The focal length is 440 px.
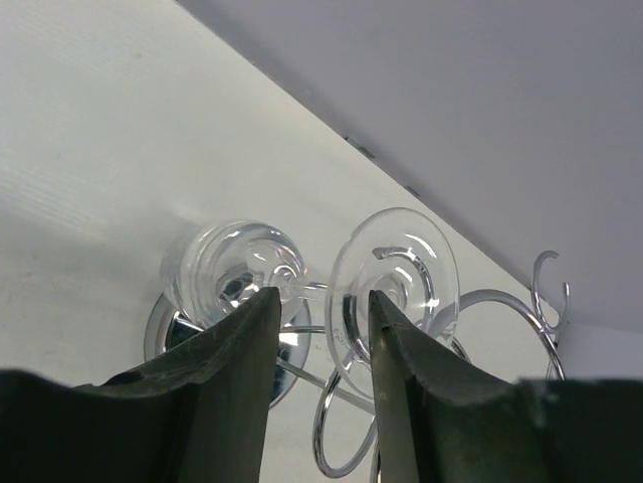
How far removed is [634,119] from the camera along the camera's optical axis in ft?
0.956

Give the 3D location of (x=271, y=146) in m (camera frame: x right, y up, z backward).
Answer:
(-0.045, 0.086, -0.396)

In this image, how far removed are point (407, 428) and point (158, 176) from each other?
0.314 m

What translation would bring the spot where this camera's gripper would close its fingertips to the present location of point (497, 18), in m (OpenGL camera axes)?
(0.106, 0.154, -0.110)

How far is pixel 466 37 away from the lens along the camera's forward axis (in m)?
0.282

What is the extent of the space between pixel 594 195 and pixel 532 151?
8.5cm

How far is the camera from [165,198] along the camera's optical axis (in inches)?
13.35

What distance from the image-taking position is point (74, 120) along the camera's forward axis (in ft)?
0.986

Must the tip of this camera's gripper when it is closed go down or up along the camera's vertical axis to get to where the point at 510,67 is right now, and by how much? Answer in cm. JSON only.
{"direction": "up", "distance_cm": 13.7}

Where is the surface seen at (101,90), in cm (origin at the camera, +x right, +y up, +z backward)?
(-15.3, 10.6, -30.9)

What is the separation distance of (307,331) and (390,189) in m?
0.190

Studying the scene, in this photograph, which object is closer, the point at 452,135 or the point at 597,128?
the point at 597,128

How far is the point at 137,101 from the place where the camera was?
32.4 cm

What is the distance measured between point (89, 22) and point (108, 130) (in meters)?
0.072

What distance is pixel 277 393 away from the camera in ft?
1.313

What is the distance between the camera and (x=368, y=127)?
438mm

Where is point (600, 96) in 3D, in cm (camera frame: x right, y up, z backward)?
(18.8, 9.8, -28.4)

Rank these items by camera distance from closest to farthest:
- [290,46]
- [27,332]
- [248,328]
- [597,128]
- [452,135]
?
1. [248,328]
2. [27,332]
3. [597,128]
4. [290,46]
5. [452,135]

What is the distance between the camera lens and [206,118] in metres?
0.357

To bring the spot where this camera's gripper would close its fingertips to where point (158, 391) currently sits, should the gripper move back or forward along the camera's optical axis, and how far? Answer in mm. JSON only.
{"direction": "back", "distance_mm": 90}

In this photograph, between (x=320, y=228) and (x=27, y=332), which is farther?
(x=320, y=228)

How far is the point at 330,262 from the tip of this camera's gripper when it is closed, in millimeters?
293

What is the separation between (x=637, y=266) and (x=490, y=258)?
0.183 meters

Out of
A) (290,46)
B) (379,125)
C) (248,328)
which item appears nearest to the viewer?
(248,328)

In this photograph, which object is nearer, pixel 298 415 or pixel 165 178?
pixel 165 178

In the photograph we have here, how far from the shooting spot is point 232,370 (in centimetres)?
8.5

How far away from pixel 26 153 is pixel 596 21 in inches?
13.88
